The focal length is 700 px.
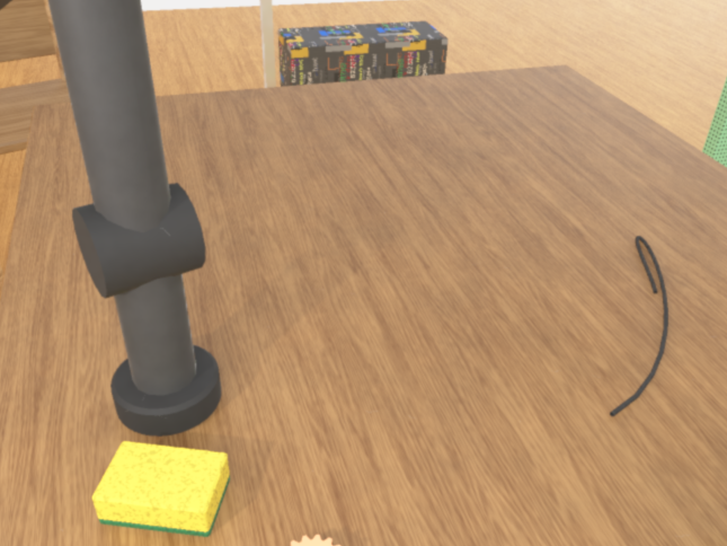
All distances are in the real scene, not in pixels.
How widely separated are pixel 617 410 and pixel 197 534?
402 mm

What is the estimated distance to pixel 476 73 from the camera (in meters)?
1.46

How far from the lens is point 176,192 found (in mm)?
564

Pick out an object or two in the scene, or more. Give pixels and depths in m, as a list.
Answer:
- sponge [162, 489]: 0.556 m

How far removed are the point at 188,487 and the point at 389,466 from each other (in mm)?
173

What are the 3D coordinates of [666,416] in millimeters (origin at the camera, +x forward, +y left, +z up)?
(675, -296, -140)

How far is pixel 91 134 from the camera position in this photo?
1.615 feet

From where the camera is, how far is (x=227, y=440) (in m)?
0.64

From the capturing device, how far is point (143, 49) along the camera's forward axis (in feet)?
1.57

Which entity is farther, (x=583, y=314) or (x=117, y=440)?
(x=583, y=314)

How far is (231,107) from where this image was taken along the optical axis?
1.27m

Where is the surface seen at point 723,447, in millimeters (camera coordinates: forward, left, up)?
(645, -337, -163)

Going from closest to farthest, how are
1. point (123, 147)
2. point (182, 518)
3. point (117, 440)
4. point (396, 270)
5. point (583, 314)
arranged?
1. point (123, 147)
2. point (182, 518)
3. point (117, 440)
4. point (583, 314)
5. point (396, 270)

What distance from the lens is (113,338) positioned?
75.1 cm

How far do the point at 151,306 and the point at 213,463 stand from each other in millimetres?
138

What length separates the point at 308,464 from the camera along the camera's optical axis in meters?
0.62

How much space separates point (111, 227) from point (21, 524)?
0.824ft

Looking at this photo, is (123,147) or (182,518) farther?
(182,518)
